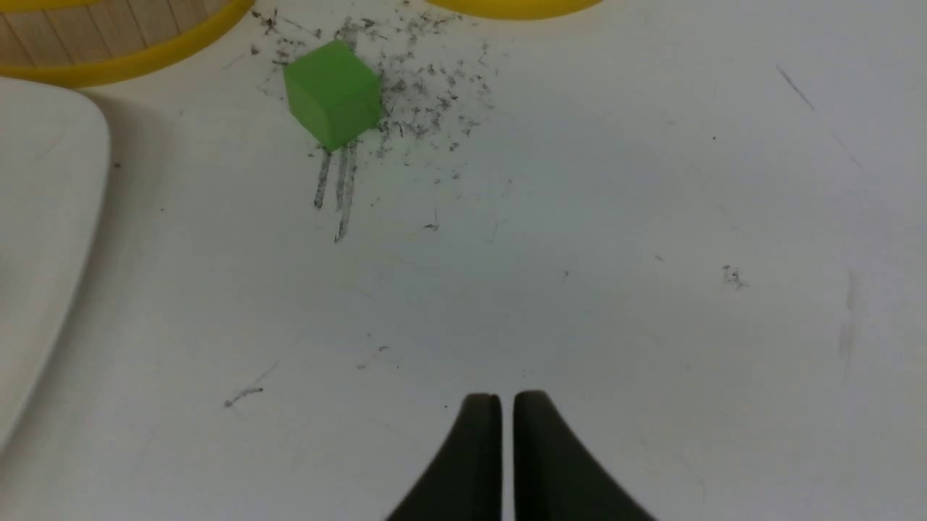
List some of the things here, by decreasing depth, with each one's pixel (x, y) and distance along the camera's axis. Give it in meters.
yellow round object: [147, 60], 0.345 m
green cube: [331, 92], 0.320 m
white plate: [54, 142], 0.309 m

